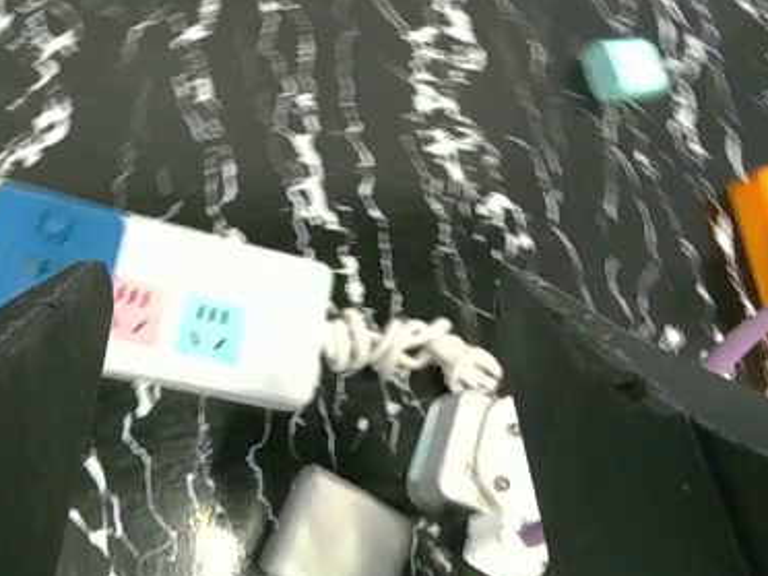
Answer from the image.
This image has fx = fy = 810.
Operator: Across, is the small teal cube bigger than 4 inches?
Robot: nope
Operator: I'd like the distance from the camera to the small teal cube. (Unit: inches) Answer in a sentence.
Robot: The small teal cube has a depth from the camera of 22.8 inches.
